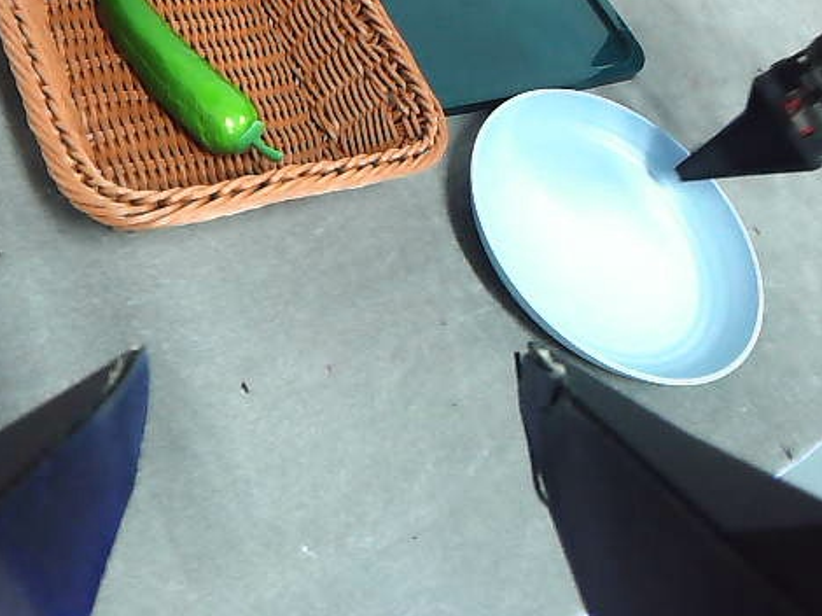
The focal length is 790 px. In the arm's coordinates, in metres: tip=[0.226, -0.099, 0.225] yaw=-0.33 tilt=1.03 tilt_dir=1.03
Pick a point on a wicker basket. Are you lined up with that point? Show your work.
Wicker basket: pixel (79, 167)
Going straight down, the gripper lands at: (148, 610)
Error right in the picture: about -0.057 m
Error up in the picture: about 0.143 m
Picture right, in the arm's axes = (cos(yaw), sin(yaw)) = (cos(-0.33), sin(-0.33)) = (0.946, -0.324)
Picture up, in the arm's axes = (-sin(yaw), cos(yaw)) = (0.324, 0.946)
Move = error right * picture right + error up * picture up = -0.057 * (0.946, -0.324) + 0.143 * (0.324, 0.946) = (-0.008, 0.154) m
Target = tip + move = (0.226, -0.099) + (-0.008, 0.154) = (0.218, 0.055) m
Length of the move = sqrt((-0.008)^2 + 0.154^2) = 0.154 m
Lined up (within 0.02 m)? 0.154 >= 0.02, so no
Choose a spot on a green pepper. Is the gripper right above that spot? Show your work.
Green pepper: pixel (177, 63)
Going straight down, the gripper lands at: (148, 610)
Error right in the picture: about -0.025 m, ignoring height (the point only appears right of the landing spot because of the viewpoint)
Error up in the picture: about 0.231 m
Picture right, in the arm's axes = (cos(yaw), sin(yaw)) = (cos(-0.33), sin(-0.33)) = (0.946, -0.324)
Picture up, in the arm's axes = (-sin(yaw), cos(yaw)) = (0.324, 0.946)
Move = error right * picture right + error up * picture up = -0.025 * (0.946, -0.324) + 0.231 * (0.324, 0.946) = (0.051, 0.227) m
Target = tip + move = (0.226, -0.099) + (0.051, 0.227) = (0.277, 0.128) m
Length of the move = sqrt(0.051^2 + 0.227^2) = 0.233 m
Lined up (within 0.02 m)? 0.233 >= 0.02, so no
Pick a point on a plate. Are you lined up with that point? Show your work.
Plate: pixel (602, 245)
Going straight down, the gripper lands at: (148, 610)
Error right in the picture: about 0.247 m
Error up in the picture: about 0.215 m
Picture right, in the arm's axes = (cos(yaw), sin(yaw)) = (cos(-0.33), sin(-0.33)) = (0.946, -0.324)
Picture up, in the arm's axes = (-sin(yaw), cos(yaw)) = (0.324, 0.946)
Move = error right * picture right + error up * picture up = 0.247 * (0.946, -0.324) + 0.215 * (0.324, 0.946) = (0.303, 0.123) m
Target = tip + move = (0.226, -0.099) + (0.303, 0.123) = (0.529, 0.024) m
Length of the move = sqrt(0.303^2 + 0.123^2) = 0.327 m
Lined up (within 0.02 m)? 0.327 >= 0.02, so no
